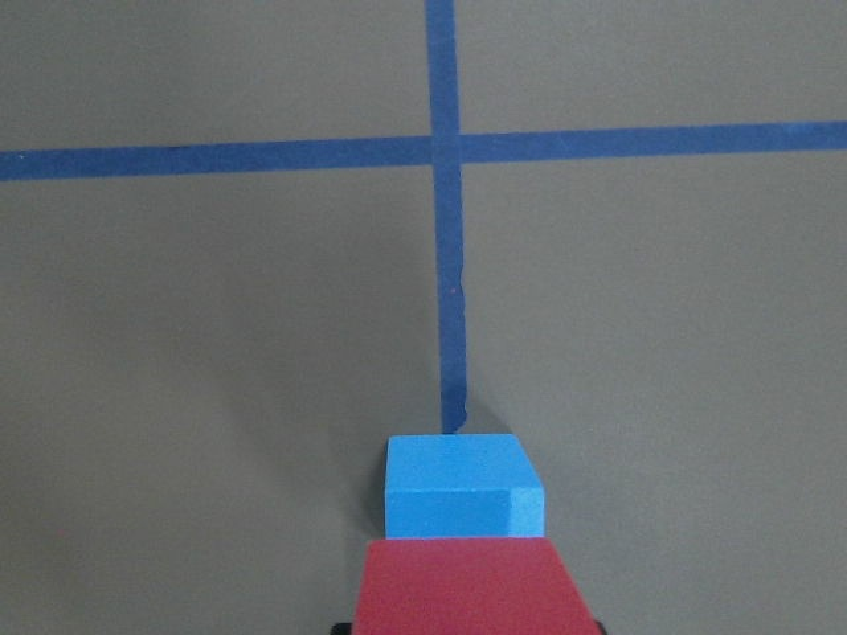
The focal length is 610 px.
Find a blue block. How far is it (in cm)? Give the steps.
Position in the image: (454, 486)
Edge pixels: (385, 486), (541, 486)
Span in the image = 541 − 385 = 156 px
True span ≈ 4.8 cm
Distance from the camera = focal length × true span / span in the image = 610 × 4.8 / 156 = 18.8 cm
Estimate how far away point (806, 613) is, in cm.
25.2
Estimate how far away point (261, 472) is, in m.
0.236
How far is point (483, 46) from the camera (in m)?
0.215
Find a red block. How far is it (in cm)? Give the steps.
Position in the image: (451, 585)
Edge pixels: (361, 586), (575, 586)
Span in the image = 575 − 361 = 214 px
True span ≈ 4.9 cm
Distance from the camera = focal length × true span / span in the image = 610 × 4.9 / 214 = 14.0 cm
